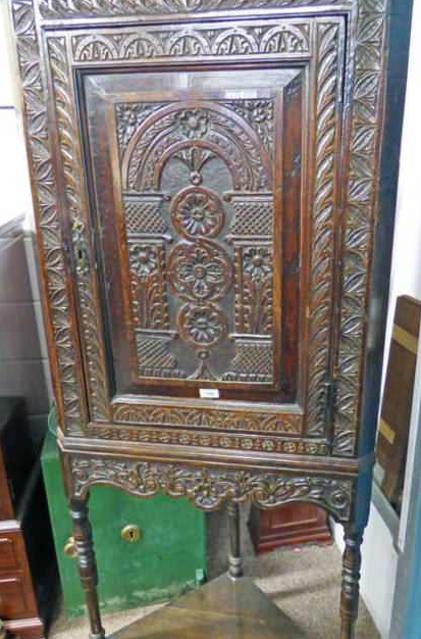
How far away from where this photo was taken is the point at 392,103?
963mm

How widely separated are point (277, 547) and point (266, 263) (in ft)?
4.50

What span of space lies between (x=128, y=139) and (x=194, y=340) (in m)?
0.42

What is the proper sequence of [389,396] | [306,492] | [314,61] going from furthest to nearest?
[389,396] > [306,492] > [314,61]

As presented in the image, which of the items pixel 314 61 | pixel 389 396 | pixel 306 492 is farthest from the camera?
pixel 389 396

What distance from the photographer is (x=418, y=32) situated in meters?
1.37

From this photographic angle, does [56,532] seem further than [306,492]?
Yes

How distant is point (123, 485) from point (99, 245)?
1.88 ft

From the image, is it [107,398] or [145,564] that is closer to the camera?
[107,398]

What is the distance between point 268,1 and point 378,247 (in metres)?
0.47

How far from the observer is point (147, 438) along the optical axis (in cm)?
125

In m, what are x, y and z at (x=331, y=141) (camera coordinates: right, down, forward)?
(0.22, -0.32, 0.99)

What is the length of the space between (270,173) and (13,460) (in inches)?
47.2

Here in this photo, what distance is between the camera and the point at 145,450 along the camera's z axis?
1.25 meters

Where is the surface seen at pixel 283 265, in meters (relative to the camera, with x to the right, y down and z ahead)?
(0.14, -0.10, 1.08)

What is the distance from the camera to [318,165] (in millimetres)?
1001

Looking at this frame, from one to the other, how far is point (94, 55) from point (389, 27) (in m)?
0.52

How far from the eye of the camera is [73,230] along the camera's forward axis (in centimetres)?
113

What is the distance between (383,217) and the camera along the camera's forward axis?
1021mm

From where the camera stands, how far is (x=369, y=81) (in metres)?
0.95

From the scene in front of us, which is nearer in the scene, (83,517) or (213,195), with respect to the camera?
(213,195)

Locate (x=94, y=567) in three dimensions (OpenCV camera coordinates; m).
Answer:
(-0.31, 0.66, 1.44)

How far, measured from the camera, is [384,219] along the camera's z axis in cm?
102
